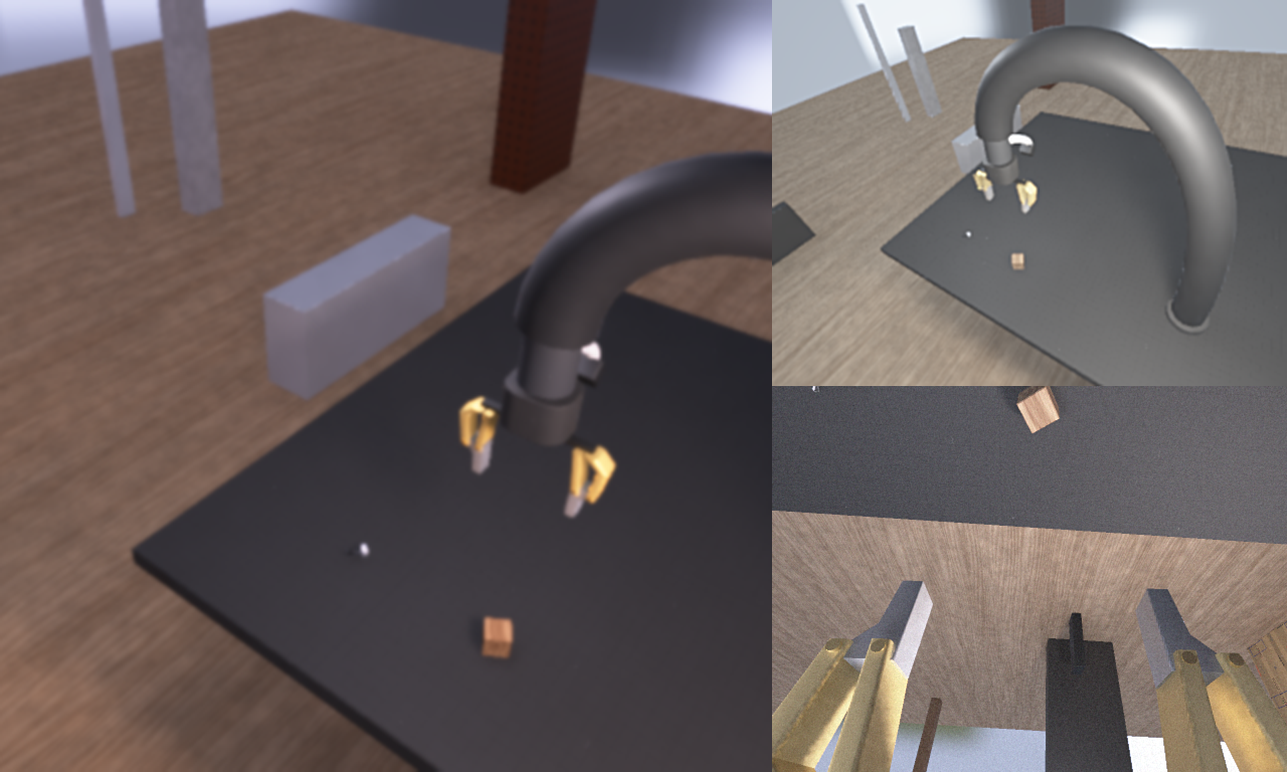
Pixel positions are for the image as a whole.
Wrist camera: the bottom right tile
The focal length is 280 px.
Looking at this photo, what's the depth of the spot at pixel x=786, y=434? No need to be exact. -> Its depth is about 0.3 m.
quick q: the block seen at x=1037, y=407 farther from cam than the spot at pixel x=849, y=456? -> no
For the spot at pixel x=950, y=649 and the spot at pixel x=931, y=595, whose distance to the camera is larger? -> The spot at pixel x=950, y=649 is farther.
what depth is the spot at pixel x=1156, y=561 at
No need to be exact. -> The camera is 1.4 m from the spot at pixel x=1156, y=561.
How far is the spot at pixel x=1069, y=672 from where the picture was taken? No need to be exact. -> I'd estimate 1.8 m.
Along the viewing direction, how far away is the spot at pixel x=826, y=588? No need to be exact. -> Depth: 1.6 m.
